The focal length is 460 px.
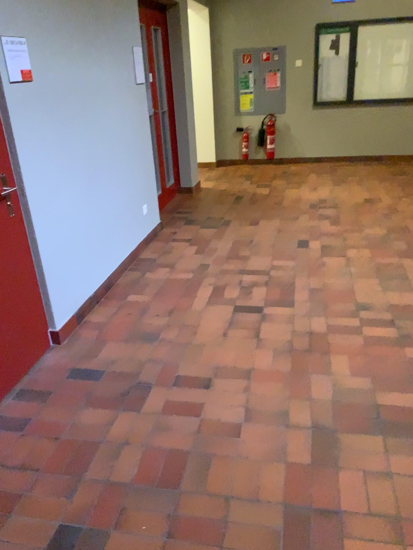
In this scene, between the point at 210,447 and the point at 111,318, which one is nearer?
the point at 210,447

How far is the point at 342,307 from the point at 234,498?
1623mm

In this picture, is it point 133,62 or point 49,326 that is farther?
point 133,62

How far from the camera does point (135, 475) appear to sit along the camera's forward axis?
1.85m

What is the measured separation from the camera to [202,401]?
2.24 m

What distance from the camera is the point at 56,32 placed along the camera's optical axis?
266cm

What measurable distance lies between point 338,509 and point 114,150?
2.83 meters

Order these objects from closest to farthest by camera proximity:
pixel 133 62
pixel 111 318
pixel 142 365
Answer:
1. pixel 142 365
2. pixel 111 318
3. pixel 133 62

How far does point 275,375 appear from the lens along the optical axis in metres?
2.39

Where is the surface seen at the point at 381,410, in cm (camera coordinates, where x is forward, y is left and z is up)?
(210, -80, -65)

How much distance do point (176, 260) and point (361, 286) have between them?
1.53m

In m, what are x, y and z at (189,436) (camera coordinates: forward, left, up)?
(2.03, 0.07, -0.74)

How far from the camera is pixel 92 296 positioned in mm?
3271

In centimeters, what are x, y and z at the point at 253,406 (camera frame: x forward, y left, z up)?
(218, -23, -66)

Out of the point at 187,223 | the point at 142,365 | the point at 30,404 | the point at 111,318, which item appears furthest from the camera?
the point at 187,223

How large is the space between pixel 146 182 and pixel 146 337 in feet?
6.10

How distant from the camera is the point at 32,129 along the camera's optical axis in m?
2.46

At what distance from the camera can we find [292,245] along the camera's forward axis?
13.4 feet

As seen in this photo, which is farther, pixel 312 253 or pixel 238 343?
pixel 312 253

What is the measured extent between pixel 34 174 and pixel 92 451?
148cm

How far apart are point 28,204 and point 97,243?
88cm

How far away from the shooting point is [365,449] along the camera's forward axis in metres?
1.90

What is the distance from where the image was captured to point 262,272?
11.8ft
